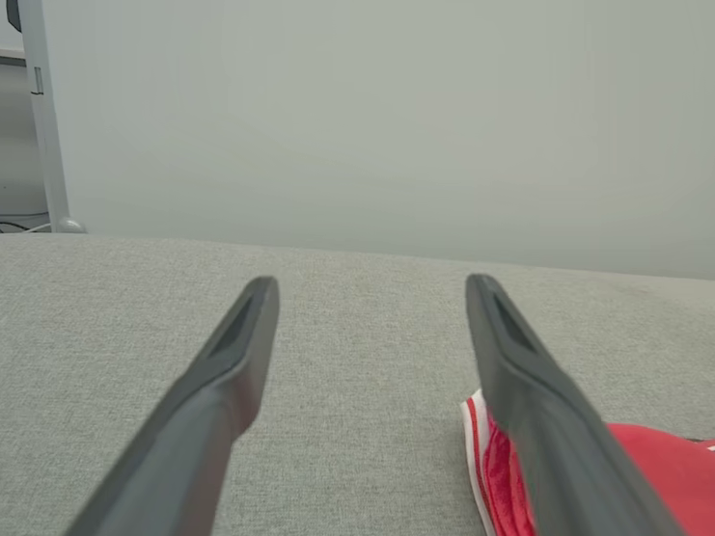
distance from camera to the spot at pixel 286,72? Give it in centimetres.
It's 56.3 cm away.

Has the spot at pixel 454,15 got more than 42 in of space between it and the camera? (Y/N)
N

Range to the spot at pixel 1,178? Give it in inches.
I'd say 45.6 in.

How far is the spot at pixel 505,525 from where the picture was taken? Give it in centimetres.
21.1 cm from the camera.

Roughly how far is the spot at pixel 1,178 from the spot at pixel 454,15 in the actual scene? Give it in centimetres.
Straight line: 119.1 cm.

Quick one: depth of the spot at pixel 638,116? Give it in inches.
I'd say 24.5 in.

